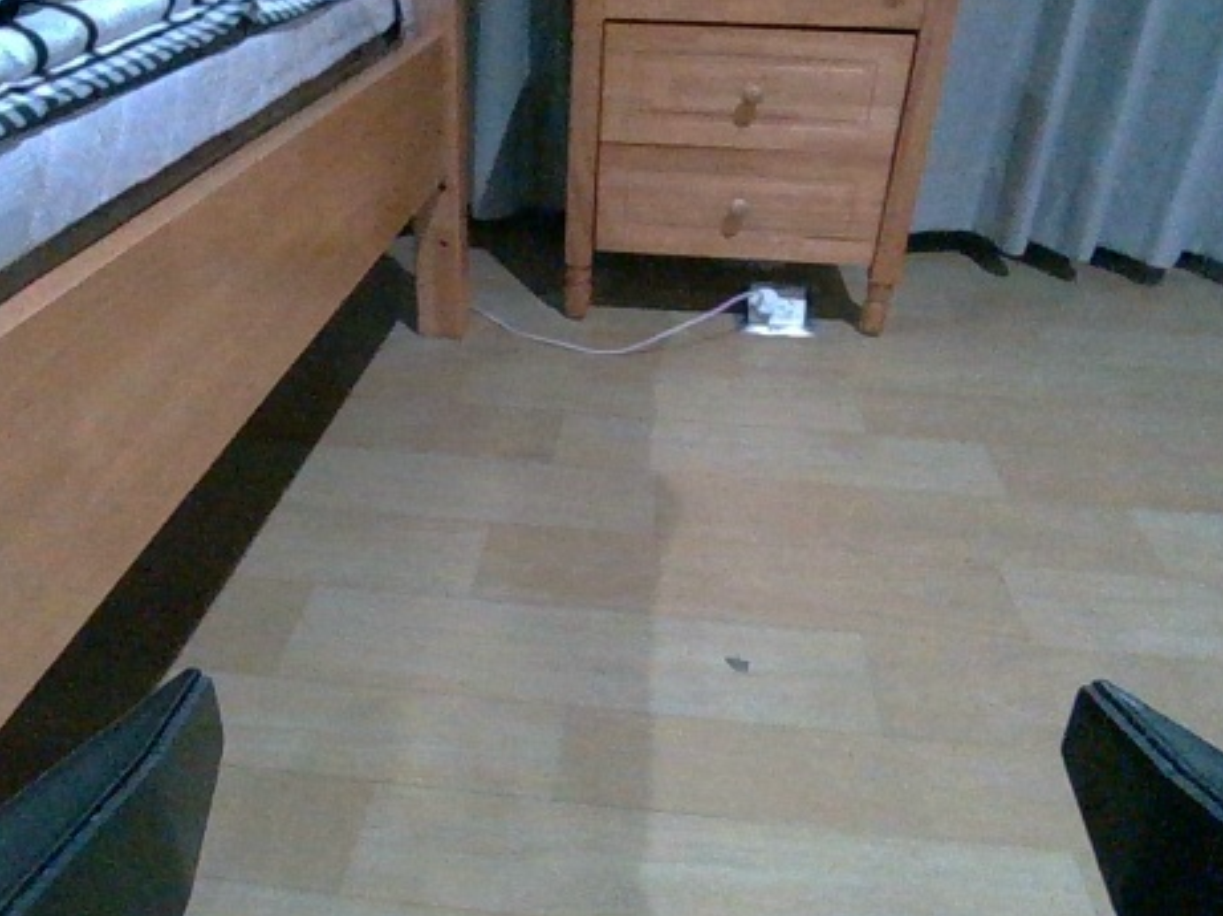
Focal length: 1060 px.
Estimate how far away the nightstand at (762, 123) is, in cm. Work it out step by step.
True span ~ 44.5 cm
Edges: (572, 113), (927, 133)
Span in the image = sqrt((927 - 572)**2 + (133 - 113)**2) = 356 px
Distance from the camera = focal length * true span / span in the image = 1060 * 44.5 / 356 = 132.5 cm
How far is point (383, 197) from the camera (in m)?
1.106
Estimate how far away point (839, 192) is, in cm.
136.6
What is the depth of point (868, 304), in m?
1.454
